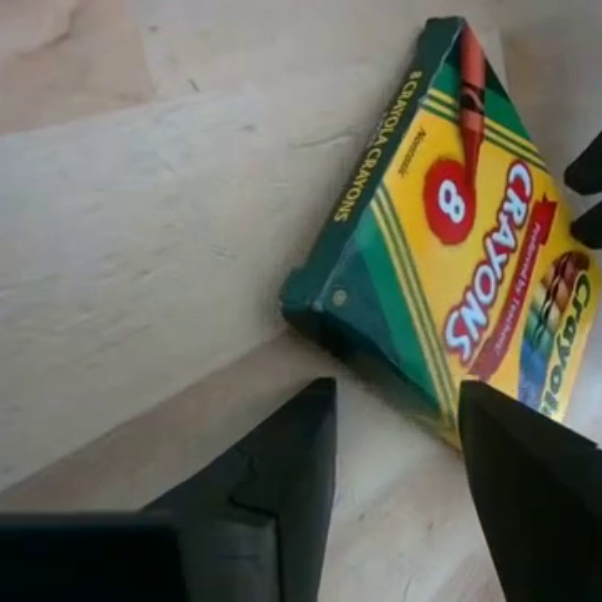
State the gripper-frame displacement from the fingertips to the crayon box at 442,290.
0.9 cm right, 2.0 cm up and 0.9 cm forward
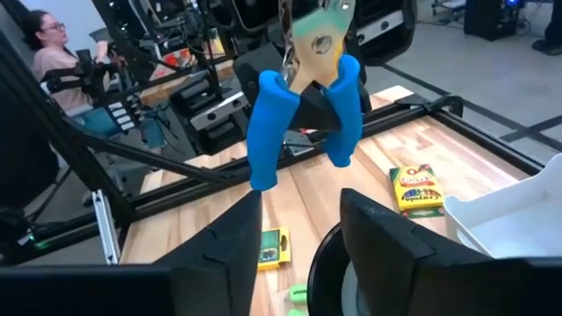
State the gripper-frame displacement from the fingertips to the pliers at 314,21.
0.3 cm right, 6.5 cm up and 2.2 cm forward
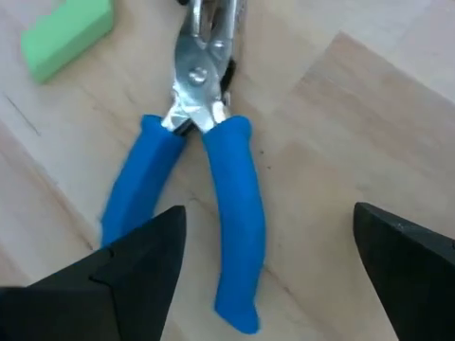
State the gripper-frame displacement from the fingertips to the green eraser at 65,31.
9.7 cm left, 6.5 cm up and 6.3 cm forward
